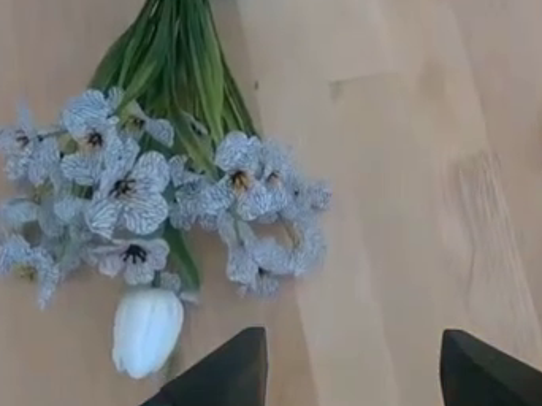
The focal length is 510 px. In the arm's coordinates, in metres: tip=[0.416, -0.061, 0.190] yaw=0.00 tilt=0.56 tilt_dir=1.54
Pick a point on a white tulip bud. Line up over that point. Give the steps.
White tulip bud: pixel (146, 330)
Spot straight below the gripper: (320, 356)
Error right in the image: about -0.088 m
Error up in the image: about 0.012 m
Image right, in the arm's axes = (cos(yaw), sin(yaw)) = (cos(0.00), sin(0.00)) = (1.000, 0.000)
Image up, in the arm's axes = (-sin(yaw), cos(yaw)) = (0.000, 1.000)
Move = error right * image right + error up * image up = -0.088 * (1.000, 0.000) + 0.012 * (0.000, 1.000) = (-0.088, 0.012) m
New position = tip + move = (0.416, -0.061) + (-0.088, 0.012) = (0.328, -0.049) m
Length of the move = sqrt((-0.088)^2 + 0.012^2) = 0.089 m
Already lined up (within 0.02 m)? 0.089 >= 0.02, so no
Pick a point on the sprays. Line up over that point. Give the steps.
Sprays: pixel (141, 192)
Spot straight below the gripper: (320, 356)
Error right in the image: about -0.084 m
Error up in the image: about 0.070 m
Image right, in the arm's axes = (cos(yaw), sin(yaw)) = (cos(0.00), sin(0.00)) = (1.000, 0.000)
Image up, in the arm's axes = (-sin(yaw), cos(yaw)) = (0.000, 1.000)
Move = error right * image right + error up * image up = -0.084 * (1.000, 0.000) + 0.070 * (0.000, 1.000) = (-0.084, 0.070) m
New position = tip + move = (0.416, -0.061) + (-0.084, 0.070) = (0.332, 0.009) m
Length of the move = sqrt((-0.084)^2 + 0.070^2) = 0.109 m
Already lined up (within 0.02 m)? 0.109 >= 0.02, so no
